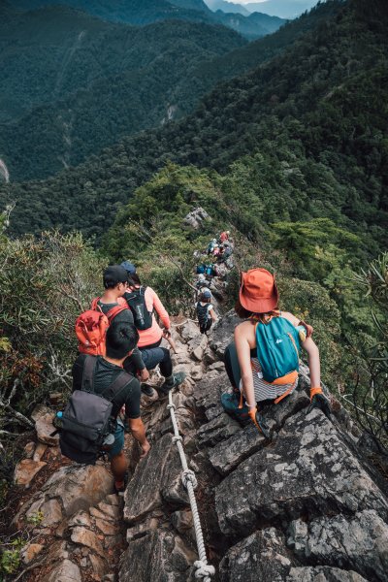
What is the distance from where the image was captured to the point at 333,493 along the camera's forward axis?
242 centimetres

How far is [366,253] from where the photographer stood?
24.8 m

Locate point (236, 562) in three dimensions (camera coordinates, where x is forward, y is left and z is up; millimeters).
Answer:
(2455, -286, -1838)

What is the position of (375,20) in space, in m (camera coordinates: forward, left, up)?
(65.56, -32.93, 48.92)

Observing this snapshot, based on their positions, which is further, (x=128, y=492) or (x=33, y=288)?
(x=33, y=288)

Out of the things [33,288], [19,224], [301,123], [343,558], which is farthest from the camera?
[19,224]

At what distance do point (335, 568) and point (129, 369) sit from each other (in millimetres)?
2426

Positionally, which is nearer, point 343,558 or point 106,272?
point 343,558

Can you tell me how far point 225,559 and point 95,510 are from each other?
1.43 m

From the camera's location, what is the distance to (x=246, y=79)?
2985 inches

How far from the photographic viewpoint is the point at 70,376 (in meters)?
4.81

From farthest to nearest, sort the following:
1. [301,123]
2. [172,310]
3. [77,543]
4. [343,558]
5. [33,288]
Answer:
[301,123] → [172,310] → [33,288] → [77,543] → [343,558]

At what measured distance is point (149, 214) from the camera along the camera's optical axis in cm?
2828

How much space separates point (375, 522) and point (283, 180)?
110 ft

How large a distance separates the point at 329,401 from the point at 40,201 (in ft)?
243

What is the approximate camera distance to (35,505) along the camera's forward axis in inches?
137

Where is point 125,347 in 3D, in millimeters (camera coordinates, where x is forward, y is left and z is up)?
(3152, 595, -494)

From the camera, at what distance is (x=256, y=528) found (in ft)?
8.68

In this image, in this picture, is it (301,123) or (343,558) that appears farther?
(301,123)

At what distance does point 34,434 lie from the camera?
442cm

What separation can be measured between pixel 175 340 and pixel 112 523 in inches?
143

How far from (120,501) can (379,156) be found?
46591 millimetres

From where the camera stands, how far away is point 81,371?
9.82 ft
